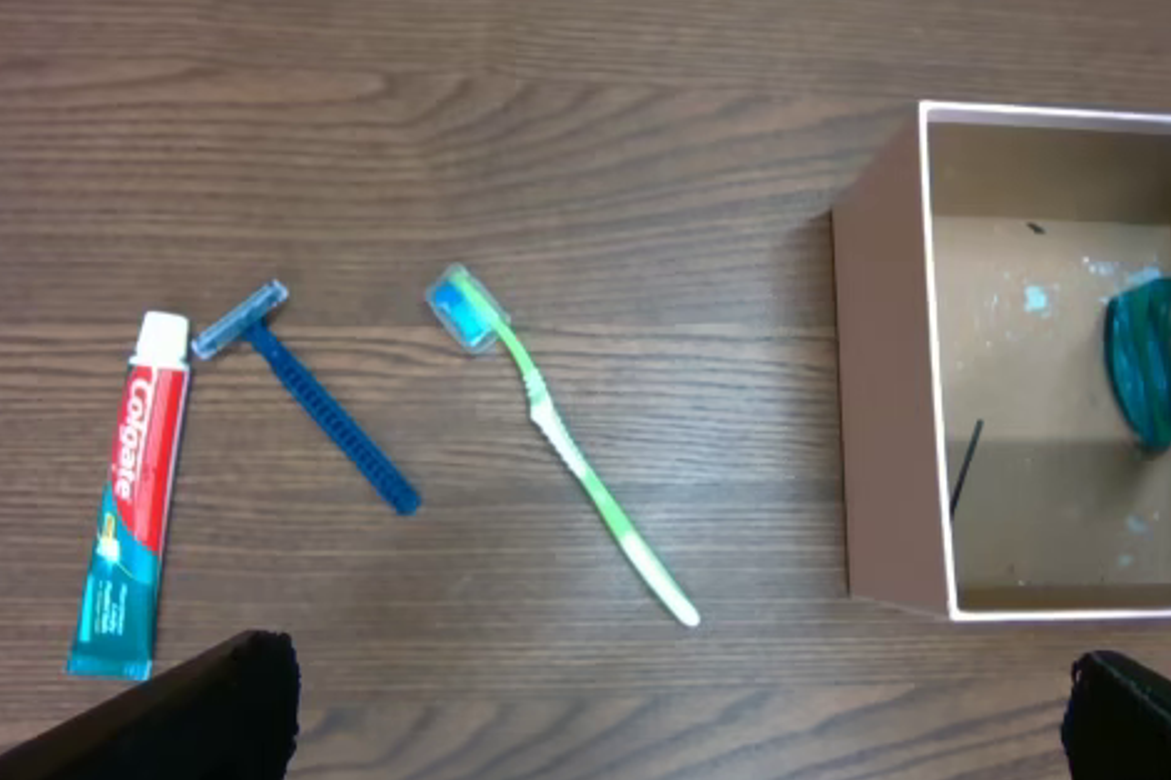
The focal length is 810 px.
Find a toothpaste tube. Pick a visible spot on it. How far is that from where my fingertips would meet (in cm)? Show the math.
Where the fingertips would meet: pixel (669, 679), depth ≈ 9.5 cm
Toothpaste tube: pixel (113, 644), depth ≈ 31.3 cm
Ahead = object depth - fingertip depth = 31.3 - 9.5 = 21.8 cm
Right of the fingertips ≈ -22.0 cm
Down from the fingertips ≈ 6.4 cm
Total distance = √(ahead² + right² + down²) = √(21.8² + (-22.0)² + 6.4²) = 31.6 cm
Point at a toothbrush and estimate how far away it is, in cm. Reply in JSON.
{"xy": [462, 302], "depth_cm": 35.3}
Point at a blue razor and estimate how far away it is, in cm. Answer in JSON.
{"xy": [240, 325], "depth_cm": 33.6}
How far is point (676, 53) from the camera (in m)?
0.399
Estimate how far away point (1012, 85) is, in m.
0.420
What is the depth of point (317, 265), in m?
0.359
